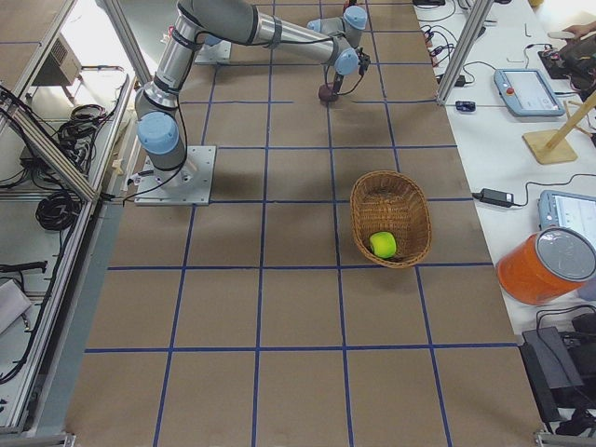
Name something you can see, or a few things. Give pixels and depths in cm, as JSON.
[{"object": "green apple", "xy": [383, 244], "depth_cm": 99.8}, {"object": "black power adapter", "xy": [502, 198], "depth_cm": 124.6}, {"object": "small blue device", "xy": [460, 105], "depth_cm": 149.9}, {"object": "orange bucket", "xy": [550, 264], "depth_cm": 92.0}, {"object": "wooden stand", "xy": [548, 147], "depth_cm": 136.9}]
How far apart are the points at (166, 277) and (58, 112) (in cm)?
195.4
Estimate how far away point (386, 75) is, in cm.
150.3
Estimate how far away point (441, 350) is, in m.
0.937
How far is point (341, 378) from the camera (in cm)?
90.8
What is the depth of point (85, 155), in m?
2.080
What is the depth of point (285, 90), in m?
1.456
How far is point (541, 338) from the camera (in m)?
0.950
